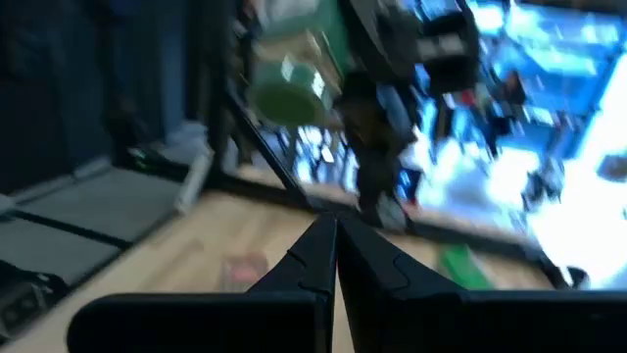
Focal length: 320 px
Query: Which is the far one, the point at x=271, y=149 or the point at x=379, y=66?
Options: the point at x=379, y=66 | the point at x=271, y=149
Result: the point at x=271, y=149
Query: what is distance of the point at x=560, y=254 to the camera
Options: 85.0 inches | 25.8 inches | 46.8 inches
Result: 25.8 inches
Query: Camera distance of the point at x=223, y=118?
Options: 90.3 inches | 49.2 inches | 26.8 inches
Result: 26.8 inches
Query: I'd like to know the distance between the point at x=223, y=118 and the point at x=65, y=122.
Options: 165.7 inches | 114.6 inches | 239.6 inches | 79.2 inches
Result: 79.2 inches
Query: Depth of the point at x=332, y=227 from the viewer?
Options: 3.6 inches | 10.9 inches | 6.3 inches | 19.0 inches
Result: 3.6 inches
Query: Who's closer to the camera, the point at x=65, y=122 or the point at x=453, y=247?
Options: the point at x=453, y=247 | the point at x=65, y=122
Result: the point at x=453, y=247
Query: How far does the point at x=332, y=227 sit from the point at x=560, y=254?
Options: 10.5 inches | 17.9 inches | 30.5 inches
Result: 30.5 inches
